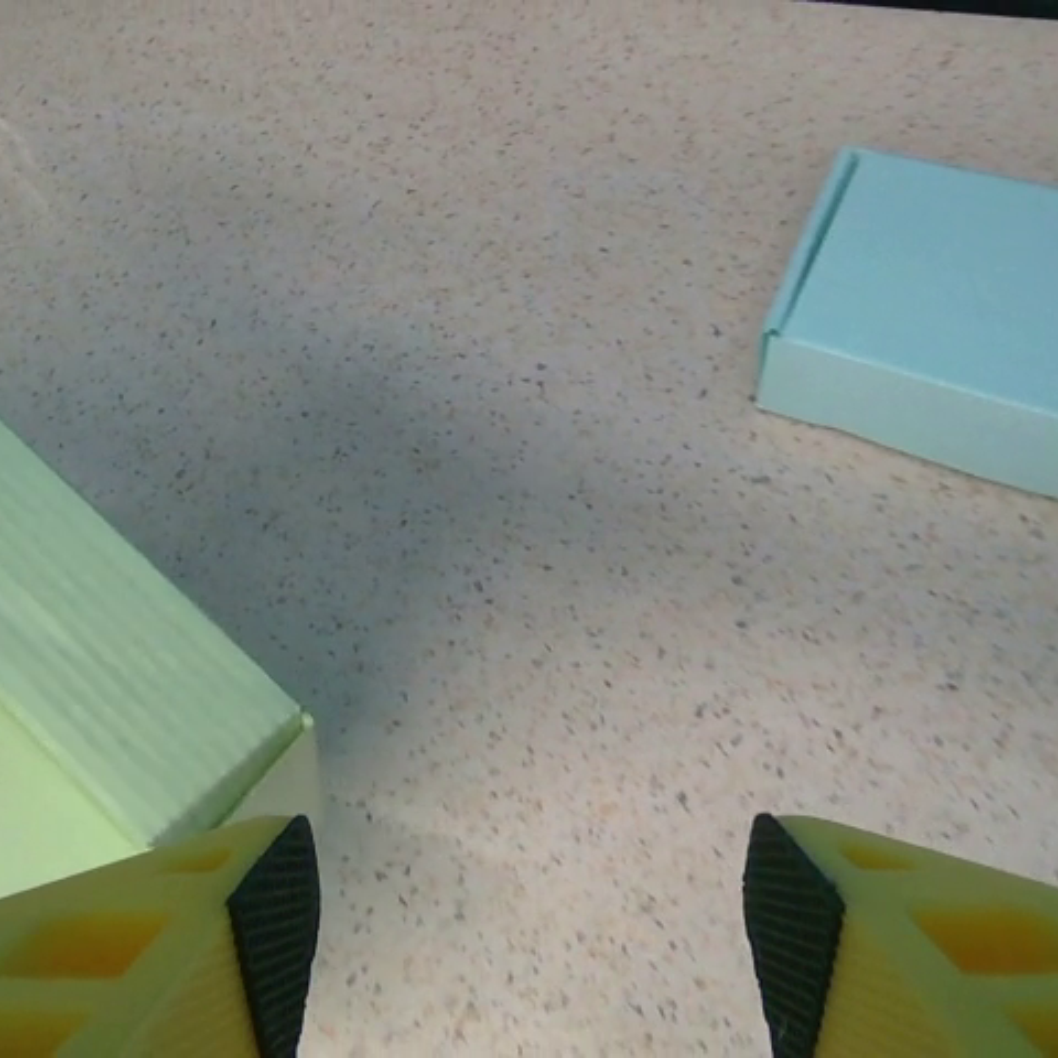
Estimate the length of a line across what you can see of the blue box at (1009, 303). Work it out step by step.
Actual size ≈ 11.3 cm
Edges: (975, 474), (1033, 187)
Apparent size = √((1033 - 975)² + (474 - 187)²) = 293 px
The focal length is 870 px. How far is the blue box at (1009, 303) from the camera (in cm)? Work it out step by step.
Depth = focal length × actual size / apparent size = 870 × 11.3 / 293 = 33.6 cm
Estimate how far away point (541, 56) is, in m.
0.467
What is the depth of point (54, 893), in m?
0.071
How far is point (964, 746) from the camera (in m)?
0.293
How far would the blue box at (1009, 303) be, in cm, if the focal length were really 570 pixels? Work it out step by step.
Depth = focal length × actual size / apparent size = 570 × 11.3 / 293 = 22.0 cm
